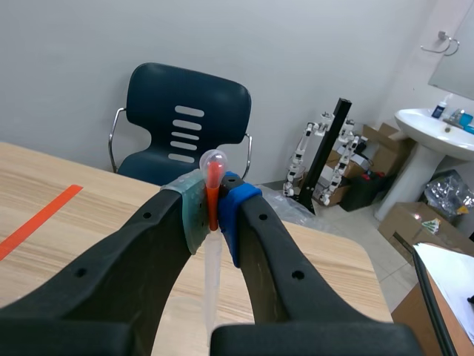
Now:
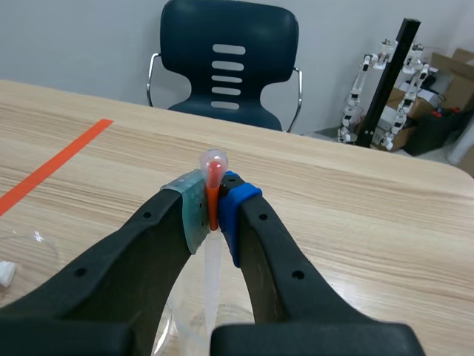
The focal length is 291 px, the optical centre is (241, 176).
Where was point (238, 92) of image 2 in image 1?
[195, 147]
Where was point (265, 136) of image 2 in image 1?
hidden
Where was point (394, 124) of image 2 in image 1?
[331, 183]
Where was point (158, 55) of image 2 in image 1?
[124, 109]
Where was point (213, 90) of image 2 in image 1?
[172, 143]
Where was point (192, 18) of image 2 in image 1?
[159, 83]
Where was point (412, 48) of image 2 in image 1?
[346, 122]
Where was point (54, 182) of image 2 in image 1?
[28, 246]
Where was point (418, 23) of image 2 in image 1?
[350, 103]
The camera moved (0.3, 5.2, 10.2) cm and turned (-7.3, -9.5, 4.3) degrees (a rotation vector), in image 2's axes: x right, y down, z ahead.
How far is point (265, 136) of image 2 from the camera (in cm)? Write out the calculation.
Same point in image 1: hidden, so can't triangulate
Depth: about 43.5 cm
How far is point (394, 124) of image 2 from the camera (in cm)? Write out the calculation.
Same point in image 1: (331, 183)
Lens distortion: small
Corrected for the turn = (331, 183) rotated by (7.3, 9.5, -4.3) degrees = (387, 136)
Shift in y = 136 - 124 = 12 px
Pixels from centre = 136 - 176 = -40 px
Depth = (focal length * move down - pixels from centre * move ahead) / shift = (291 * 5.2 - (-40) * 10.2) / 12 = (1513.2 - (-408)) / 12 = 1921.2 / 12 = 160.1 cm
